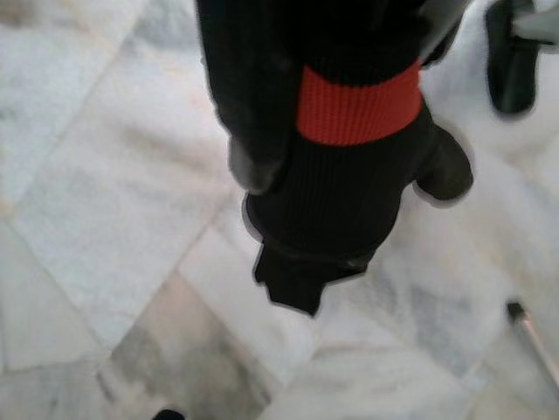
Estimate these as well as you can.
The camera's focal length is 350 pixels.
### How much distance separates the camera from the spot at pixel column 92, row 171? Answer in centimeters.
65.8

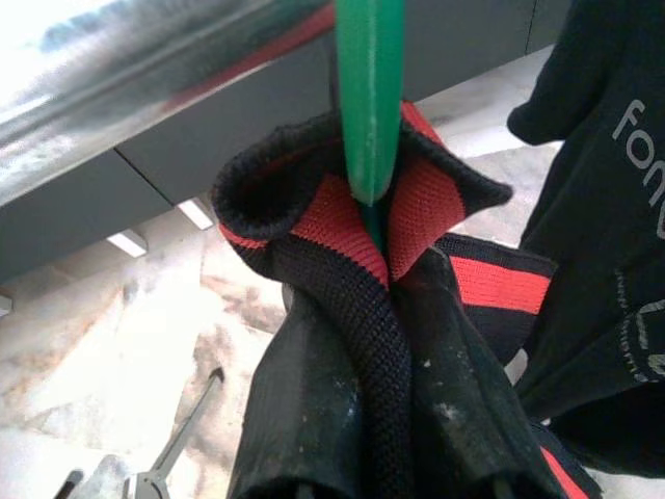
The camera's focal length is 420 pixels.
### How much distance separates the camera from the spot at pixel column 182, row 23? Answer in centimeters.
10.3

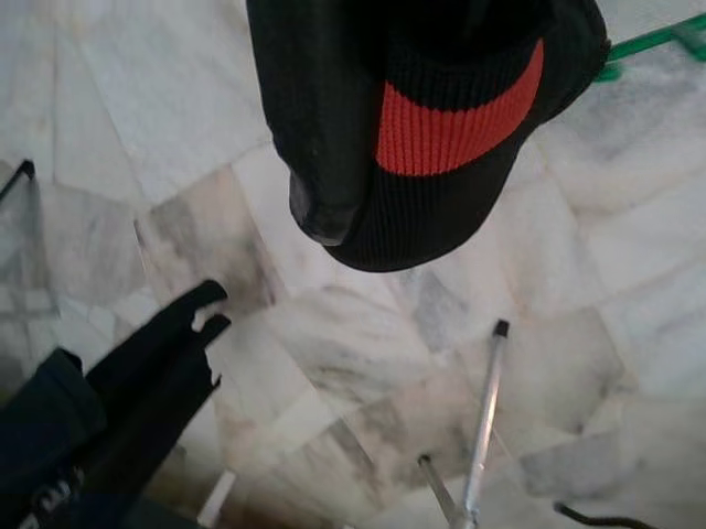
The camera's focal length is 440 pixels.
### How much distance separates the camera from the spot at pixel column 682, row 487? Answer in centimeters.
94.8

